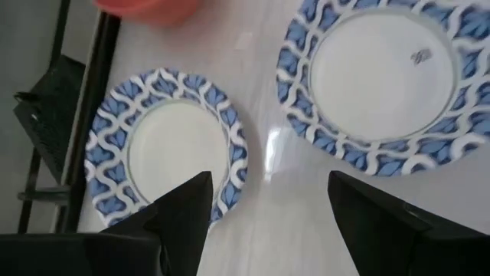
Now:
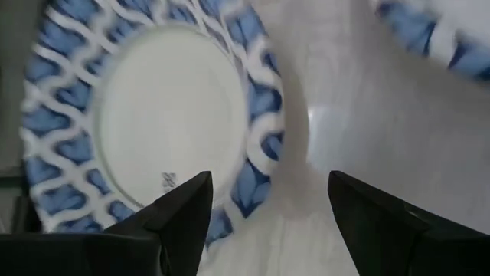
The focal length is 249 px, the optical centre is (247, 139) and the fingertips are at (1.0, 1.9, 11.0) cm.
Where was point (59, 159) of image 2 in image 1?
[107, 180]
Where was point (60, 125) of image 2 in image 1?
[107, 158]
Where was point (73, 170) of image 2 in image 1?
[115, 187]
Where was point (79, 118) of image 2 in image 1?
[118, 153]
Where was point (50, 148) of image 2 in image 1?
[102, 172]
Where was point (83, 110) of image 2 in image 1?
[121, 148]
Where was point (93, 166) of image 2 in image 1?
[127, 184]
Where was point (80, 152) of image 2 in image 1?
[118, 175]
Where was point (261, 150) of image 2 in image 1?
[236, 177]
